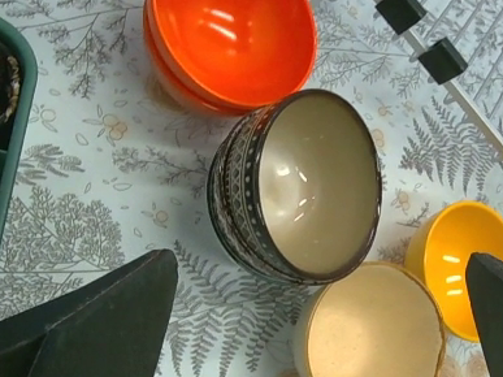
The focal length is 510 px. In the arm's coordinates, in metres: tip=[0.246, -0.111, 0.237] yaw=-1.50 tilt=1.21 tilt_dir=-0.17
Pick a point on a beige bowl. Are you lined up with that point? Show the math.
Beige bowl: at (368, 346)
Spot straight below the gripper: (143, 303)
Offset right in the image ≈ 0.167 m
Offset up in the image ≈ -0.027 m
Image right, in the arm's axes = (cos(yaw), sin(yaw)) = (cos(-1.50), sin(-1.50)) = (0.071, -0.997)
Image up, in the arm's axes = (-sin(yaw), cos(yaw)) = (0.997, 0.071)
Move = offset right * image right + offset up * image up = 0.167 * (0.071, -0.997) + (-0.027) * (0.997, 0.071) = (-0.015, -0.168) m
Target = tip + move = (0.246, -0.111) + (-0.015, -0.168) = (0.231, -0.279) m
Distance to move = sqrt((-0.015)^2 + (-0.168)^2) = 0.169 m
Lined up (within 0.02 m)? 0.169 >= 0.02, so no
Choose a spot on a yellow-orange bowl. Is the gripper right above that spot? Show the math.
Yellow-orange bowl: at (467, 229)
Spot straight below the gripper: (143, 303)
Offset right in the image ≈ 0.251 m
Offset up in the image ≈ 0.069 m
Image right, in the arm's axes = (cos(yaw), sin(yaw)) = (cos(-1.50), sin(-1.50)) = (0.071, -0.997)
Image up, in the arm's axes = (-sin(yaw), cos(yaw)) = (0.997, 0.071)
Move = offset right * image right + offset up * image up = 0.251 * (0.071, -0.997) + 0.069 * (0.997, 0.071) = (0.087, -0.245) m
Target = tip + move = (0.246, -0.111) + (0.087, -0.245) = (0.333, -0.356) m
Distance to move = sqrt(0.087^2 + (-0.245)^2) = 0.260 m
Lined up (within 0.02 m)? 0.260 >= 0.02, so no
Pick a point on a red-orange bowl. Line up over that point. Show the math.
Red-orange bowl: at (233, 9)
Spot straight below the gripper: (143, 303)
Offset right in the image ≈ 0.025 m
Offset up in the image ≈ 0.188 m
Image right, in the arm's axes = (cos(yaw), sin(yaw)) = (cos(-1.50), sin(-1.50)) = (0.071, -0.997)
Image up, in the arm's axes = (-sin(yaw), cos(yaw)) = (0.997, 0.071)
Move = offset right * image right + offset up * image up = 0.025 * (0.071, -0.997) + 0.188 * (0.997, 0.071) = (0.189, -0.012) m
Target = tip + move = (0.246, -0.111) + (0.189, -0.012) = (0.435, -0.123) m
Distance to move = sqrt(0.189^2 + (-0.012)^2) = 0.189 m
Lined up already (within 0.02 m)? 0.189 >= 0.02, so no
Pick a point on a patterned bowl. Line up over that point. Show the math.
Patterned bowl: at (302, 178)
Spot straight below the gripper: (143, 303)
Offset right in the image ≈ 0.084 m
Offset up in the image ≈ 0.083 m
Image right, in the arm's axes = (cos(yaw), sin(yaw)) = (cos(-1.50), sin(-1.50)) = (0.071, -0.997)
Image up, in the arm's axes = (-sin(yaw), cos(yaw)) = (0.997, 0.071)
Move = offset right * image right + offset up * image up = 0.084 * (0.071, -0.997) + 0.083 * (0.997, 0.071) = (0.089, -0.078) m
Target = tip + move = (0.246, -0.111) + (0.089, -0.078) = (0.335, -0.189) m
Distance to move = sqrt(0.089^2 + (-0.078)^2) = 0.118 m
Lined up already (within 0.02 m)? 0.118 >= 0.02, so no
